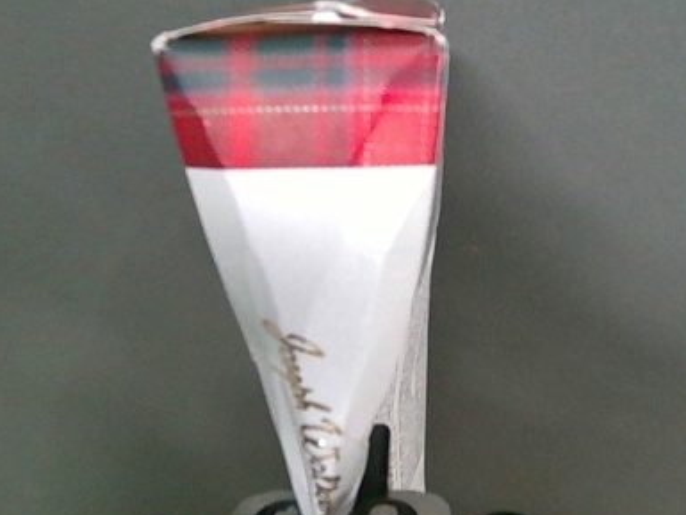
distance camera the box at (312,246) approx. 11.5 cm
